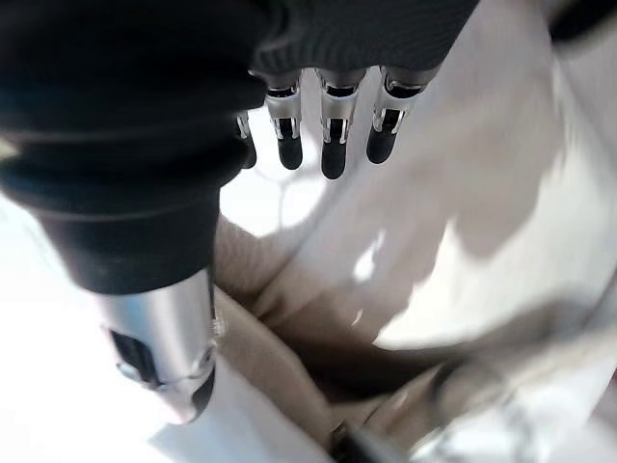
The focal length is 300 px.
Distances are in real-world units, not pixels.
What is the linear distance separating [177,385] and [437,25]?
12.2cm

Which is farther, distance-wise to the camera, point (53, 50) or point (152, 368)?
point (152, 368)

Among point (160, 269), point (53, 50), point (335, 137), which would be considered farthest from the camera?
point (335, 137)

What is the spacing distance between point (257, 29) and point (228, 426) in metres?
0.18

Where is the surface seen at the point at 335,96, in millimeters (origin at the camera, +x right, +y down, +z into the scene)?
(19, -69, 142)

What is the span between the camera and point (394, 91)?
12.6cm

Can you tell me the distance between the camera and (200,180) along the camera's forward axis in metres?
0.07

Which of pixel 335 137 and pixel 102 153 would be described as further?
pixel 335 137

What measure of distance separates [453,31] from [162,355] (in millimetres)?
118

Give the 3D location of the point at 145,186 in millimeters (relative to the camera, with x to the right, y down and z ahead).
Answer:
(-32, -13, 65)

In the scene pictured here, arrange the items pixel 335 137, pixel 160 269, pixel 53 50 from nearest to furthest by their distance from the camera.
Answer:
pixel 53 50
pixel 160 269
pixel 335 137

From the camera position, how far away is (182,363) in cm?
9.0

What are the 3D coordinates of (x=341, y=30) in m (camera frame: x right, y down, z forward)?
(0.011, -0.049, 0.070)

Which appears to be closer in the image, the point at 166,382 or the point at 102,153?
the point at 102,153

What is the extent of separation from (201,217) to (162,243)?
11mm

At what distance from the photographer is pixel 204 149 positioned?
0.227 ft

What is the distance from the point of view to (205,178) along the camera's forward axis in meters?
0.07

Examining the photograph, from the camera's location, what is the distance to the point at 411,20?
0.240 feet

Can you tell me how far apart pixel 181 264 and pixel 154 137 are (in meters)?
0.03

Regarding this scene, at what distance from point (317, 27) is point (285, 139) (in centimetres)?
10.8

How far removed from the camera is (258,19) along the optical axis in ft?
0.21

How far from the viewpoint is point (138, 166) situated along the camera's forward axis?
63mm

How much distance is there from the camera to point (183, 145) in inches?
2.61
